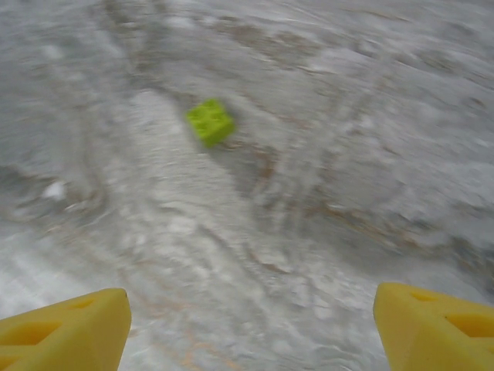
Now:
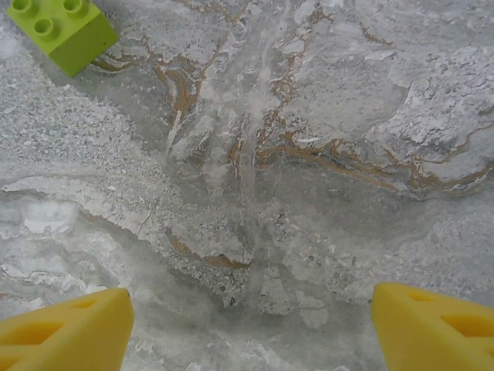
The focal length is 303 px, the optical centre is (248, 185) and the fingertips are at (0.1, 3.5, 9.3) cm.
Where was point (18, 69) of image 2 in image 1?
[180, 141]
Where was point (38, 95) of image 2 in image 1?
[187, 156]
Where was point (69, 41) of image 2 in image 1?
[212, 134]
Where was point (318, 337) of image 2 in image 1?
[322, 324]
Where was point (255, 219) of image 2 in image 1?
[296, 247]
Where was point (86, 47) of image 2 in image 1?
[218, 136]
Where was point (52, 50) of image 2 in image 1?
[202, 136]
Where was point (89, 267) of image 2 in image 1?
[200, 256]
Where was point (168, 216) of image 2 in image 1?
[247, 236]
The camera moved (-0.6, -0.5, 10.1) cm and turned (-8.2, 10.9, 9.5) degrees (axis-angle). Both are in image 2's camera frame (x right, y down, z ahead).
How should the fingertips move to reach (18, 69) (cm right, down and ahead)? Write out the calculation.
Same point in image 1: (180, 141)
Lens distortion: small
Corrected for the turn = (180, 141) rotated by (8.2, -10.9, -9.5) degrees = (102, 109)
Disparity in x = 102 - 18 = 84 px
Pixels from centre = 102 - 248 = -146 px
Depth = (focal length * move right - pixels from centre * move ahead) / disparity = (303 * (-0.6) - (-146) * 10.1) / 84 = (-181.8 - (-1474.6)) / 84 = 1292.8 / 84 = 15.4 cm
Right of the camera: about -11.9 cm
Down from the camera: about -6.0 cm
From the fingertips = (right, down, depth) - fingertips = (-11.9, -6.0, 15.4) - (0.1, 3.5, 9.3) = (-12.0, -9.5, 6.1) cm
If I closed now, would that point be between the fingertips? no
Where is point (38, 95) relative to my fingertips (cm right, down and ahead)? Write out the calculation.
Same point in image 1: (187, 156)
Lens distortion: small
Corrected for the turn = (187, 156) rotated by (8.2, -10.9, -9.5) degrees = (114, 125)
Disparity in x = 114 - 38 = 76 px
Pixels from centre = 114 - 248 = -134 px
Depth = (focal length * move right - pixels from centre * move ahead) / disparity = (303 * (-0.6) - (-134) * 10.1) / 76 = (-181.8 - (-1353.4)) / 76 = 1171.6 / 76 = 15.4 cm
Right of the camera: about -10.8 cm
Down from the camera: about -4.7 cm
From the fingertips = (right, down, depth) - fingertips = (-10.8, -4.7, 15.4) - (0.1, 3.5, 9.3) = (-10.9, -8.2, 6.1) cm
If I closed now, would that point be between the fingertips? no
